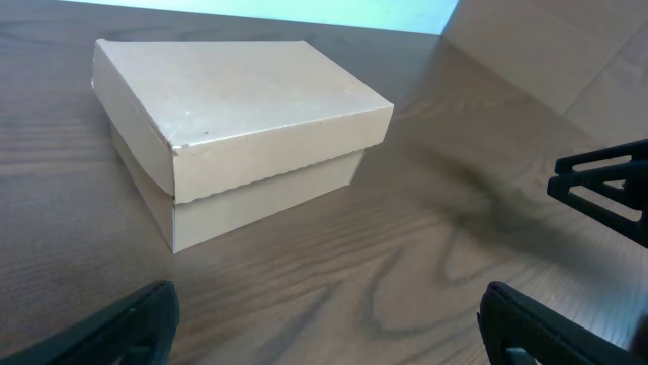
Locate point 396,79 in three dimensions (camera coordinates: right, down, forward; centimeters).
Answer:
(13.4, -19.7, 62.9)

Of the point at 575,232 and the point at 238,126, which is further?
the point at 575,232

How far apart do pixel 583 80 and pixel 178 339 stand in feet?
3.092

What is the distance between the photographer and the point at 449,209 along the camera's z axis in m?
0.391

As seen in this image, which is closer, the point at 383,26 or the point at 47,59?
the point at 47,59

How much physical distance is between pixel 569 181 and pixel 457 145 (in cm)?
26.1

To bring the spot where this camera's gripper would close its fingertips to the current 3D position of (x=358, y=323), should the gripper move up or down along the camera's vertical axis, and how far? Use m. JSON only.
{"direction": "down", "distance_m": 0.075}

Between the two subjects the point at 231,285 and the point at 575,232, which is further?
the point at 575,232

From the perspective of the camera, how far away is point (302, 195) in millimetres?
311

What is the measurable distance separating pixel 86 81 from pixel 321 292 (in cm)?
33.5

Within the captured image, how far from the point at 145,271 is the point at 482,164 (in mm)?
459

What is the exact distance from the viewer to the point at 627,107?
70.4 cm

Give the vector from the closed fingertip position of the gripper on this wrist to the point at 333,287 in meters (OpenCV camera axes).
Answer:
(0.007, 0.051, 0.172)

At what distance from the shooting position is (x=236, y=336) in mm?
218

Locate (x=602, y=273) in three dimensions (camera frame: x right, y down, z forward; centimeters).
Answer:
(33.7, 11.0, 39.6)

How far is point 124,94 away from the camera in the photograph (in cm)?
21.1

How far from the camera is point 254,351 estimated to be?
0.706ft

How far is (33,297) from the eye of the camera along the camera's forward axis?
198mm

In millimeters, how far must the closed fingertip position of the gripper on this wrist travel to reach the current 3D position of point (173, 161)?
127

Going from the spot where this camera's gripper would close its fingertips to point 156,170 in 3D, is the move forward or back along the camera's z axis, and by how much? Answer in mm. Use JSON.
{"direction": "forward", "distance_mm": 105}

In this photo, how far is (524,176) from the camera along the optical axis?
0.512m

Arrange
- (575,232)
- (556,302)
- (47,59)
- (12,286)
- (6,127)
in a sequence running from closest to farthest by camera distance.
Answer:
(12,286)
(6,127)
(556,302)
(47,59)
(575,232)

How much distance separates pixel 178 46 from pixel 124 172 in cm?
11.8

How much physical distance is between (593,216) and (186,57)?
1.098 feet

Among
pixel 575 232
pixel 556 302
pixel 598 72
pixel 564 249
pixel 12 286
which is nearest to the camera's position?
pixel 12 286

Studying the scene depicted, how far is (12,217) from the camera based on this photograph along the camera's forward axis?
22.7cm

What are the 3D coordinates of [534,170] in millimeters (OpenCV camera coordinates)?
(342, -20, 537)
